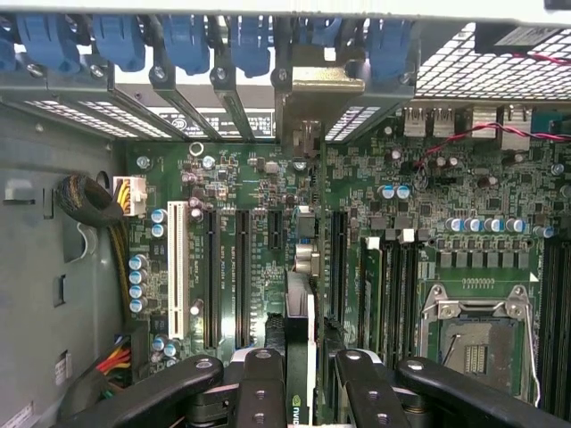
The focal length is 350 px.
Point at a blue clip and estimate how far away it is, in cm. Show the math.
Position in the image: (186, 40)
Edges: (166, 47), (205, 41)
Span in pixels = √((205 - 166)² + (47 - 41)²) = 39 px
True span ≈ 1.2 cm
Depth = focal length · true span / span in pixels = 350 · 1.2 / 39 = 10.8 cm
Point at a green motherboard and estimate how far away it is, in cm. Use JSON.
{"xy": [241, 179], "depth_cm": 22.7}
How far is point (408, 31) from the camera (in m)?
0.103
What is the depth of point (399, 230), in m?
0.223
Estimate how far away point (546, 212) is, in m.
0.232
